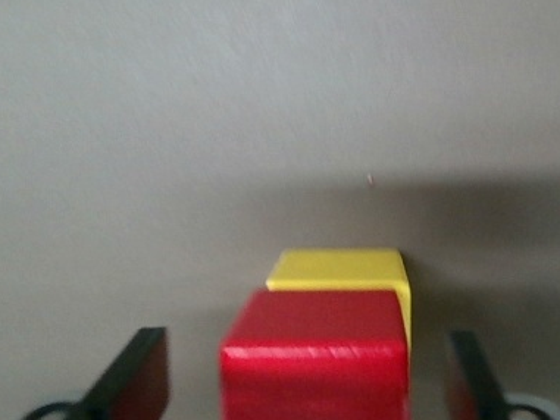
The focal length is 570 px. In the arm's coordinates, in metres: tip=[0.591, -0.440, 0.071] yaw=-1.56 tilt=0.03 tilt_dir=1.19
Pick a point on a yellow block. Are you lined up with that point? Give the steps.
Yellow block: at (303, 269)
Going straight down, the gripper lands at: (306, 350)
Error right in the picture ≈ -0.006 m
Error up in the picture ≈ 0.007 m
Picture right, in the arm's axes = (cos(yaw), sin(yaw)) = (cos(-1.56), sin(-1.56)) = (0.011, -1.000)
Picture up, in the arm's axes = (-sin(yaw), cos(yaw)) = (1.000, 0.011)
Move = error right × picture right + error up × picture up = -0.006 × (0.011, -1.000) + 0.007 × (1.000, 0.011) = (0.007, 0.006) m
New position = tip + move = (0.591, -0.440) + (0.007, 0.006) = (0.598, -0.434) m
Length of the move = √(0.007² + 0.006²) = 0.009 m
Lined up (within 0.02 m)? 0.009 < 0.02, so yes
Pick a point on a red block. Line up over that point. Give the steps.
Red block: at (313, 360)
Going straight down, the gripper lands at: (306, 350)
Error right in the picture ≈ 0.003 m
Error up in the picture ≈ 0.004 m
Picture right, in the arm's axes = (cos(yaw), sin(yaw)) = (cos(-1.56), sin(-1.56)) = (0.011, -1.000)
Picture up, in the arm's axes = (-sin(yaw), cos(yaw)) = (1.000, 0.011)
Move = error right × picture right + error up × picture up = 0.003 × (0.011, -1.000) + 0.004 × (1.000, 0.011) = (0.004, -0.003) m
New position = tip + move = (0.591, -0.440) + (0.004, -0.003) = (0.595, -0.443) m
Length of the move = √(0.004² + (-0.003)²) = 0.005 m
Already lined up (within 0.02 m)? 0.005 < 0.02, so yes
